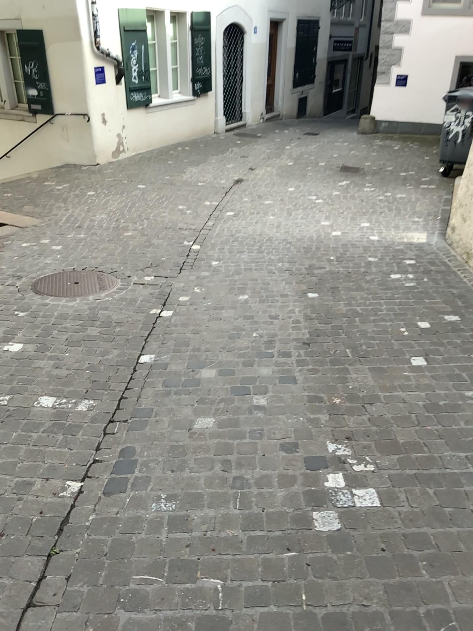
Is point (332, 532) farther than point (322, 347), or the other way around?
point (322, 347)

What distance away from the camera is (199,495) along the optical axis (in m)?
2.13

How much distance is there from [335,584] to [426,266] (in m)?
3.74

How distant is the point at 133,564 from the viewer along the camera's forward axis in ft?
5.93

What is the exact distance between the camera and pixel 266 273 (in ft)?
15.9

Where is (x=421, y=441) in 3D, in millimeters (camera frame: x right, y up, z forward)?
(856, -610, 2418)

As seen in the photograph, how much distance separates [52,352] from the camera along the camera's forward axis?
3.34 metres

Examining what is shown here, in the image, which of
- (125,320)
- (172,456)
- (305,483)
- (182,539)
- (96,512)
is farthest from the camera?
(125,320)

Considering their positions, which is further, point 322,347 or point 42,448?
point 322,347

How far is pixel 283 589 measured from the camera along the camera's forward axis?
170cm

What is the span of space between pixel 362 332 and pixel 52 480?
2.22 m

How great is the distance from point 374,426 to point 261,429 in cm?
55

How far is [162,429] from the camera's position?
2.61 m

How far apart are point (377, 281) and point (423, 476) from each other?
102 inches

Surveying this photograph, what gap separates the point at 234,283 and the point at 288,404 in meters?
2.00

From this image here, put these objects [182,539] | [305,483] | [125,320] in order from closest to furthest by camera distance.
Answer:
[182,539] < [305,483] < [125,320]

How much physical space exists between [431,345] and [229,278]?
1.98 meters

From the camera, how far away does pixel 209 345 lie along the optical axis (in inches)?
138

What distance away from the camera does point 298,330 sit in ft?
12.0

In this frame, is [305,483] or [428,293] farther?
[428,293]

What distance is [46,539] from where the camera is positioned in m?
1.91

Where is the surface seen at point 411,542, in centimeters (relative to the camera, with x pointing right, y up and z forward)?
(63, -83, 187)

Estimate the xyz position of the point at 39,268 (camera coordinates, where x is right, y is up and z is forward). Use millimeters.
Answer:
(-1819, 371, 4871)
